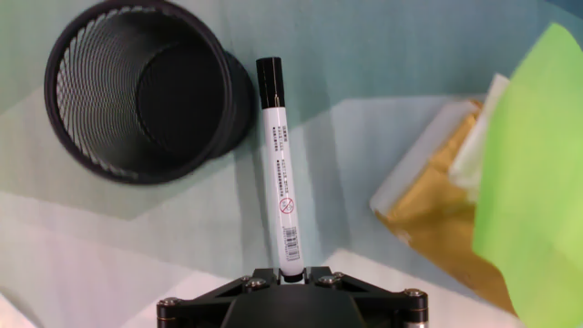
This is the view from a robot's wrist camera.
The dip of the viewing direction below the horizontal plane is 84°.
